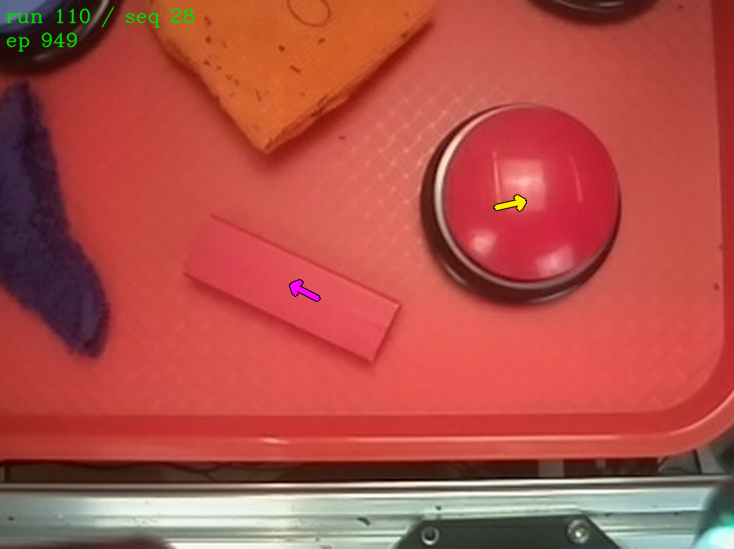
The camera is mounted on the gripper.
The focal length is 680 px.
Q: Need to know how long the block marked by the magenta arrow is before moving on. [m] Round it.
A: 0.09m
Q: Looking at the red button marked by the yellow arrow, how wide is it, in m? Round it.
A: 0.07m
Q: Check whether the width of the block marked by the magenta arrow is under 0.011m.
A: Nope
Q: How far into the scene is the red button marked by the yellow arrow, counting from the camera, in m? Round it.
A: 0.26m
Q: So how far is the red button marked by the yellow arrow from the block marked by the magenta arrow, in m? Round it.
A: 0.10m
